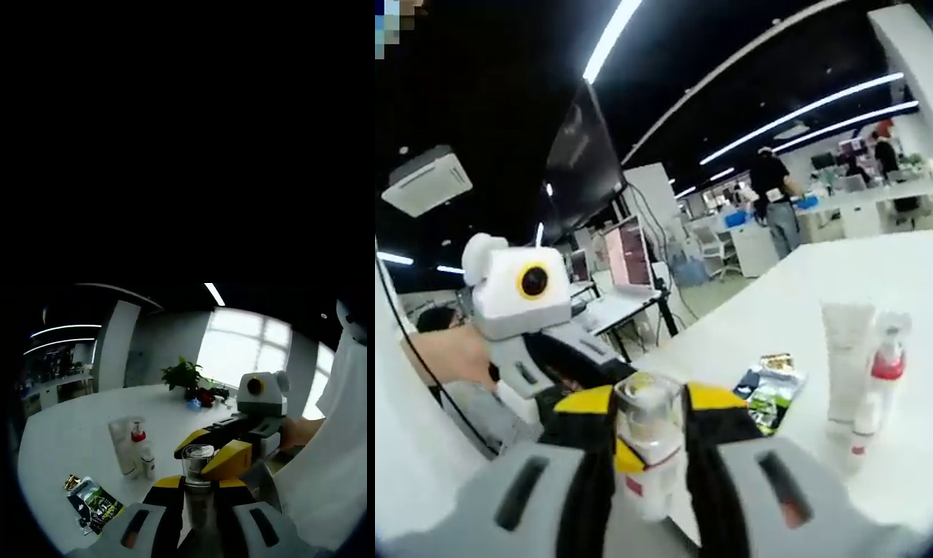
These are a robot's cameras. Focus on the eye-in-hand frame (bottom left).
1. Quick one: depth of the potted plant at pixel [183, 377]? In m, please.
0.952m.
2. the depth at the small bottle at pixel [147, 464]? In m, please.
0.271m.
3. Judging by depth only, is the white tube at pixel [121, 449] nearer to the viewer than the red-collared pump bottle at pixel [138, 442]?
Yes.
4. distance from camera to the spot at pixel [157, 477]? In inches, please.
12.7in.
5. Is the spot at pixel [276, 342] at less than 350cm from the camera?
Yes.
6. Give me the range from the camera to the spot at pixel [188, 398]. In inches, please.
43.6in.
